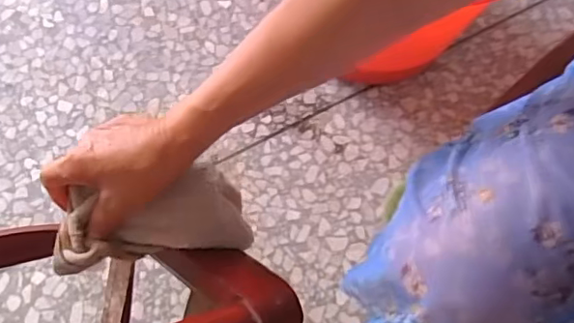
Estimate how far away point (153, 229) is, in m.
0.45
